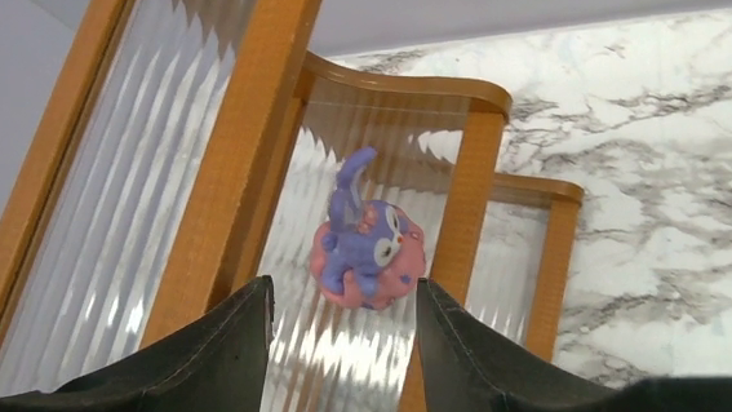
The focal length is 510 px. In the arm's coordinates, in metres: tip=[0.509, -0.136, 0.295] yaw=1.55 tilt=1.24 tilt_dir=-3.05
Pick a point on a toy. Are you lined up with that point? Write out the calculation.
Toy: at (368, 262)
Spot straight below the gripper: (471, 362)
Offset right in the image ≈ -0.018 m
Offset up in the image ≈ 0.031 m
Image right, in the arm's axes = (cos(yaw), sin(yaw)) = (cos(1.55), sin(1.55)) = (0.021, 1.000)
Image up, in the arm's axes = (-sin(yaw), cos(yaw)) = (-1.000, 0.021)
Move = offset right × image right + offset up × image up = -0.018 × (0.021, 1.000) + 0.031 × (-1.000, 0.021) = (-0.031, -0.017) m
Target = tip + move = (0.509, -0.136) + (-0.031, -0.017) = (0.478, -0.153) m
Distance to move = √((-0.031)² + (-0.017)²) = 0.035 m
Lined up (within 0.02 m)? 0.035 ≥ 0.02, so no
